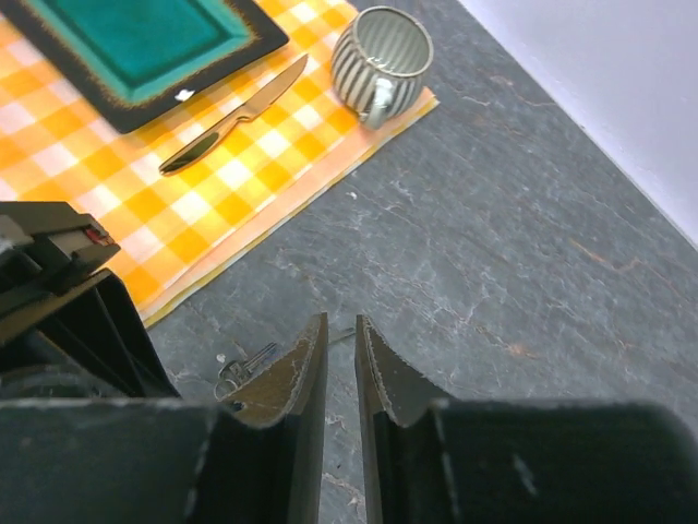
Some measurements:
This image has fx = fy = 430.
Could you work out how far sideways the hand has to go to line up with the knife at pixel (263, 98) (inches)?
Best guess: 3.2 inches to the left.
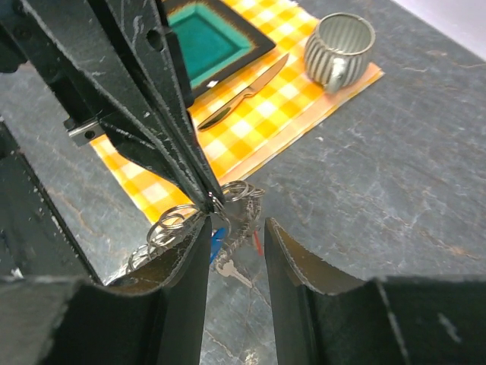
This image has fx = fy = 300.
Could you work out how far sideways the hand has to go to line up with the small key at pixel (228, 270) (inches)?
Best guess: 0.5 inches to the left.
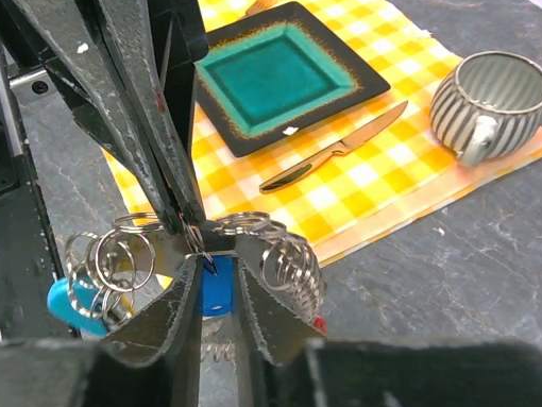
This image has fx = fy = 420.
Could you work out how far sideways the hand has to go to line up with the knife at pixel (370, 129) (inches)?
Best guess: 6.7 inches to the right.
